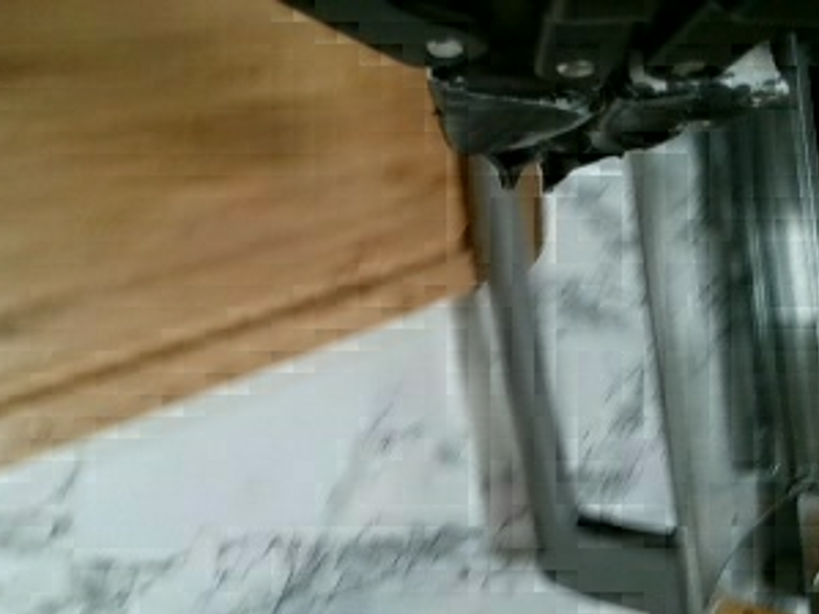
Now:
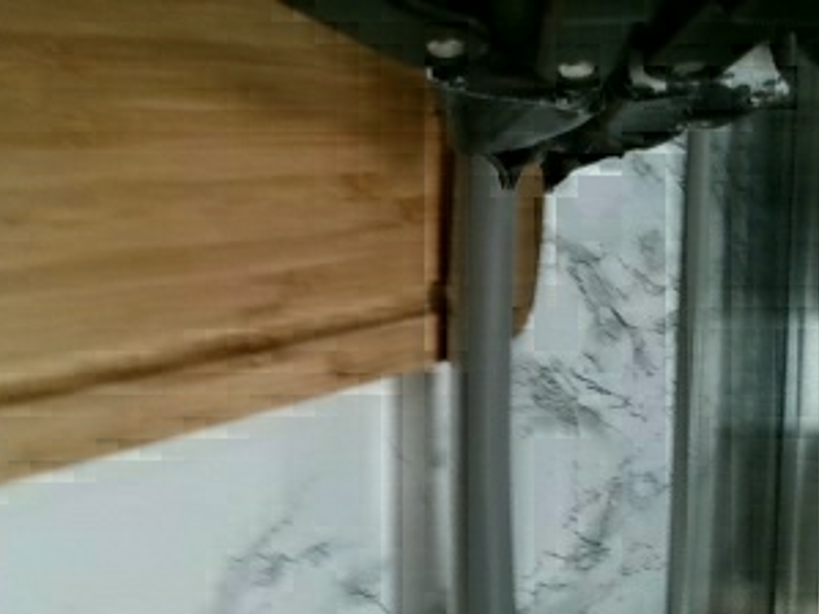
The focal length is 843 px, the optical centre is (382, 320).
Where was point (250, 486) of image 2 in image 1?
[362, 387]
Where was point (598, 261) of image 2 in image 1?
[599, 198]
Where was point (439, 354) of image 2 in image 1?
[479, 279]
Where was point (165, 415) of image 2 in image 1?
[302, 339]
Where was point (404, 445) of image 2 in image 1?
[466, 350]
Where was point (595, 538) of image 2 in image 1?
[634, 407]
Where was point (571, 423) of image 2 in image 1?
[598, 322]
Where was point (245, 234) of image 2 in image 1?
[333, 216]
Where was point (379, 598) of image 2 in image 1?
[466, 457]
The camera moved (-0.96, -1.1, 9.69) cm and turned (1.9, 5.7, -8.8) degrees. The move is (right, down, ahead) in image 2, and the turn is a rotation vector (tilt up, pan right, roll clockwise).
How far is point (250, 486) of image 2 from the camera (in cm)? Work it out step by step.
Same point in image 1: (362, 387)
Lens distortion: small
Corrected for the turn = (362, 387) rotated by (-1.9, -5.7, 8.8) degrees = (265, 405)
Parallax in y = 405 − 486 = -81 px
Pixels from centre = 405 − 320 = 85 px
Depth = (focal length × move down − pixels from centre × move ahead) ÷ parallax = (843 × (-1.1) − 85 × 9.69) ÷ (-81) = (-927.3 − 823.65) ÷ (-81) = -1750.95 ÷ (-81) = 21.6 cm
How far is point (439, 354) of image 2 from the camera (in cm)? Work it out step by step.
Same point in image 1: (479, 279)
Lens distortion: small
Corrected for the turn = (479, 279) rotated by (-1.9, -5.7, 8.8) degrees = (398, 316)
Parallax in x = 398 − 439 = -41 px
Pixels from centre = 398 − 382 = 16 px
Depth = (focal length × move right − pixels from centre × move ahead) ÷ parallax = (843 × (-0.96) − 16 × 9.69) ÷ (-41) = (-809.28 − 155.04) ÷ (-41) = -964.32 ÷ (-41) = 23.5 cm
